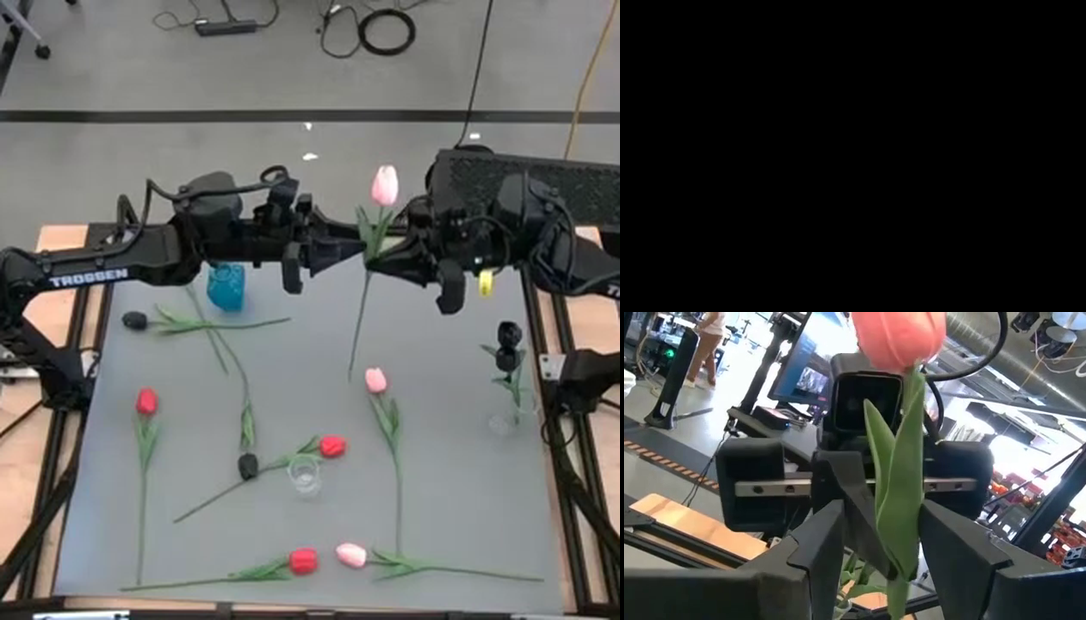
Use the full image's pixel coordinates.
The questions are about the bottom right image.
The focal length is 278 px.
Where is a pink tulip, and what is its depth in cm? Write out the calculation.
Position in the image: (898, 338)
Endpoints: (859, 342), (943, 342)
Size in pixels = 943 - 859 = 84 px
Real size ≈ 2.9 cm
Distance = focal length × real size / size in pixels = 278 × 2.9 / 84 = 9.6 cm
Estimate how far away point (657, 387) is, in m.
3.306
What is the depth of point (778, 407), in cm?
114.6
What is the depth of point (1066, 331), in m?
2.253
